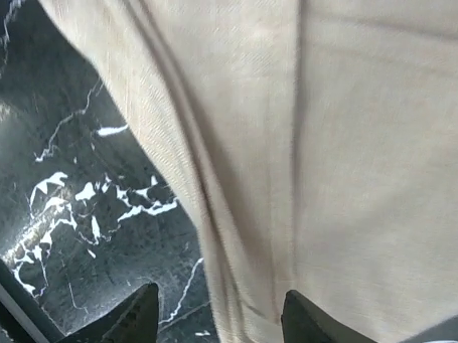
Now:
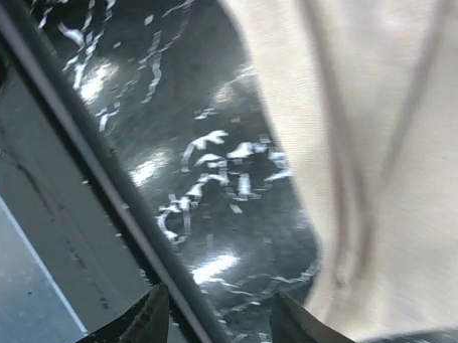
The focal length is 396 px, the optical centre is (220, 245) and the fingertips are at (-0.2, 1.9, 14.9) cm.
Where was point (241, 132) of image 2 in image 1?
[82, 172]
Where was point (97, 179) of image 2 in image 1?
out of view
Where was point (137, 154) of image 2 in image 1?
out of view
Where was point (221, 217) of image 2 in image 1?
[78, 264]
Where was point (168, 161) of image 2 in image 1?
[12, 209]
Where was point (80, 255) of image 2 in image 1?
out of view
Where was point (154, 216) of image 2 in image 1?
[10, 269]
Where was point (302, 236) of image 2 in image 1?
[163, 277]
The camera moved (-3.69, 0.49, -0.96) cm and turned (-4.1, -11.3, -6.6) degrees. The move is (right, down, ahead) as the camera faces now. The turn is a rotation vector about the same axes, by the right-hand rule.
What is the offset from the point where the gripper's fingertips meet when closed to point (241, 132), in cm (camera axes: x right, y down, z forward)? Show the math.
Match in image 1: (82, 172)
Lens distortion: small
Without the rotation = (82, 172) rotated by (4.1, 11.3, 6.6) degrees = (174, 136)
Shift in x = 174 - 241 = -67 px
Pixels from centre = 174 - 220 = -46 px
Depth = (focal length * move right - pixels from centre * move ahead) / shift = (396 * (-3.69) - (-46) * (-0.96)) / (-67) = (-1461.24 - 44.16) / (-67) = -1505.4 / (-67) = 22.5 cm
Right of the camera = (x - centre x) * depth / focal length = (241 - 220) * 22.5 / 396 = 1.2 cm
Down from the camera = (y - centre y) * depth / focal length = (132 - 245) * 22.5 / 396 = -6.4 cm
Offset = (right, down, depth) - fingertips = (1.2, -6.4, 22.5) - (-0.2, 1.9, 14.9) = (1.4, -8.3, 7.6) cm
Would the fingertips close on that exact spot? no
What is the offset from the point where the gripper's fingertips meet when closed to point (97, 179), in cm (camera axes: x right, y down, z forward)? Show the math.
Match in image 1: out of view, so can't triangulate
Depth: about 30.3 cm
Right of the camera = (x - centre x) * depth / focal length = (97 - 220) * 30.3 / 396 = -9.4 cm
Down from the camera = (y - centre y) * depth / focal length = (179 - 245) * 30.3 / 396 = -5.0 cm
Offset = (right, down, depth) - fingertips = (-9.4, -5.0, 30.3) - (-0.2, 1.9, 14.9) = (-9.2, -6.9, 15.4) cm
Would the fingertips close on that exact spot? no
